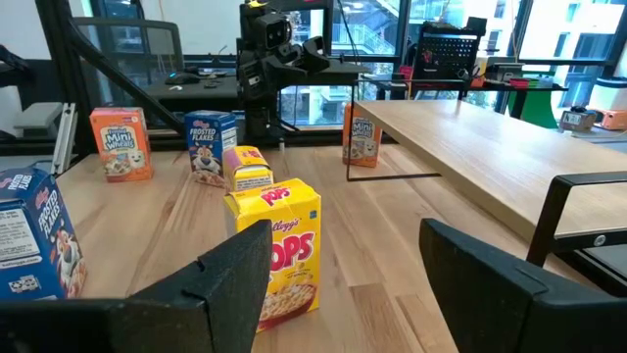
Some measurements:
(1) Looking at this photo, what's the depth of the point at 273,102?
Solution: around 0.72 metres
(2) Is the point at 475,76 further back in the scene than the point at 588,124? Answer yes or no.
Solution: no
(3) Does the point at 129,119 appear deeper in the image than the point at 357,18? Answer yes or no.
Solution: no
(4) Roughly how far is the point at 392,65 from the point at 588,124 in the actual scene?
Solution: around 2.33 metres
